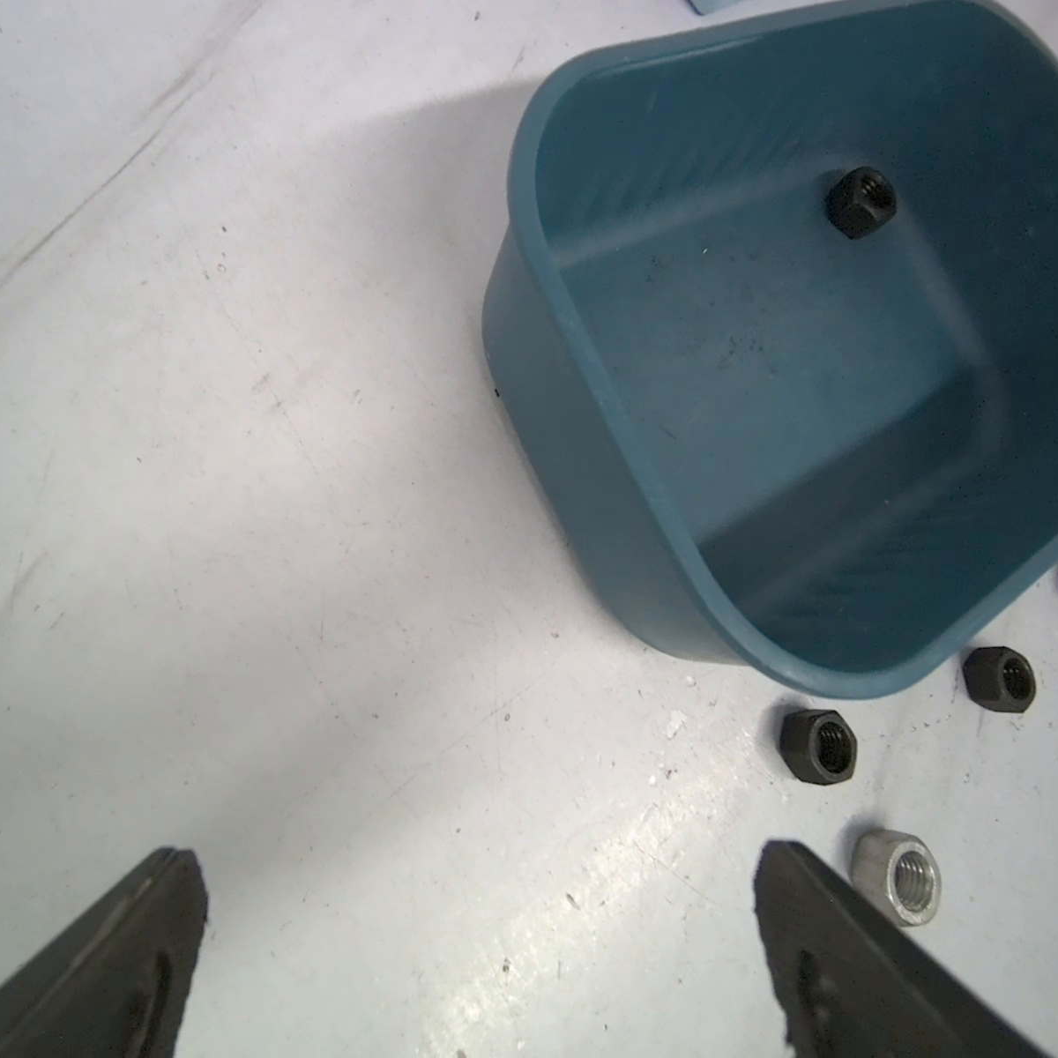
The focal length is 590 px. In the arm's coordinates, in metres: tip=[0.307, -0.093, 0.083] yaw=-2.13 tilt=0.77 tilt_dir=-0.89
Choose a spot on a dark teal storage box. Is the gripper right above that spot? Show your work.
Dark teal storage box: pixel (830, 431)
Where the gripper would land: (377, 795)
Error right in the picture ≈ 0.173 m
Error up in the picture ≈ 0.116 m
Picture right, in the arm's axes = (cos(yaw), sin(yaw)) = (cos(-2.13), sin(-2.13)) = (-0.531, -0.848)
Picture up, in the arm's axes = (-sin(yaw), cos(yaw)) = (0.848, -0.531)
Move = error right × picture right + error up × picture up = 0.173 × (-0.531, -0.848) + 0.116 × (0.848, -0.531) = (0.007, -0.208) m
Goal = tip + move = (0.307, -0.093) + (0.007, -0.208) = (0.314, -0.301) m
Length of the move = √(0.007² + (-0.208)²) = 0.208 m
Lined up (within 0.02 m)? 0.208 ≥ 0.02, so no
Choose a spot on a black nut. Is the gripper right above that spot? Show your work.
Black nut: pixel (817, 740)
Where the gripper would land: (377, 795)
Error right in the picture ≈ 0.146 m
Error up in the picture ≈ 0.010 m
Picture right, in the arm's axes = (cos(yaw), sin(yaw)) = (cos(-2.13), sin(-2.13)) = (-0.531, -0.848)
Picture up, in the arm's axes = (-sin(yaw), cos(yaw)) = (0.848, -0.531)
Move = error right × picture right + error up × picture up = 0.146 × (-0.531, -0.848) + 0.010 × (0.848, -0.531) = (-0.069, -0.129) m
Goal = tip + move = (0.307, -0.093) + (-0.069, -0.129) = (0.238, -0.222) m
Length of the move = √((-0.069)² + (-0.129)²) = 0.146 m
Lined up (within 0.02 m)? 0.146 ≥ 0.02, so no
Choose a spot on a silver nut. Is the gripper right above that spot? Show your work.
Silver nut: pixel (894, 868)
Where the gripper would land: (377, 795)
Error right in the picture ≈ 0.166 m
Error up in the picture ≈ -0.027 m
Picture right, in the arm's axes = (cos(yaw), sin(yaw)) = (cos(-2.13), sin(-2.13)) = (-0.531, -0.848)
Picture up, in the arm's axes = (-sin(yaw), cos(yaw)) = (0.848, -0.531)
Move = error right × picture right + error up × picture up = 0.166 × (-0.531, -0.848) + (-0.027) × (0.848, -0.531) = (-0.111, -0.126) m
Goal = tip + move = (0.307, -0.093) + (-0.111, -0.126) = (0.196, -0.219) m
Length of the move = √((-0.111)² + (-0.126)²) = 0.168 m
Lined up (within 0.02 m)? 0.168 ≥ 0.02, so no
